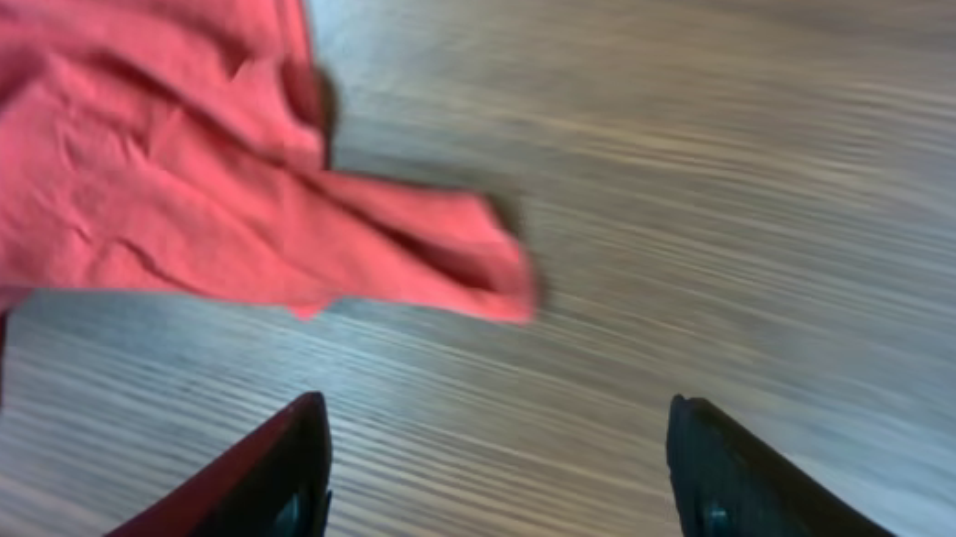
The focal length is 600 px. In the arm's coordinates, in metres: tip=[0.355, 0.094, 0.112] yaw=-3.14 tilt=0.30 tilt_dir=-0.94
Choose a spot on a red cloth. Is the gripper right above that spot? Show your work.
Red cloth: pixel (129, 178)
Where the gripper would land: (576, 243)
Gap right in the image ≈ -0.174 m
Gap up in the image ≈ 0.019 m
Image right, in the arm's axes = (cos(yaw), sin(yaw)) = (cos(-3.14), sin(-3.14)) = (-1.000, -0.002)
Image up, in the arm's axes = (-sin(yaw), cos(yaw)) = (0.002, -1.000)
Move = gap right × image right + gap up × image up = -0.174 × (-1.000, -0.002) + 0.019 × (0.002, -1.000) = (0.174, -0.019) m
Target = tip + move = (0.355, 0.094) + (0.174, -0.019) = (0.529, 0.075) m
Distance to move = √(0.174² + (-0.019)²) = 0.175 m
Lined up (within 0.02 m)? 0.175 ≥ 0.02, so no
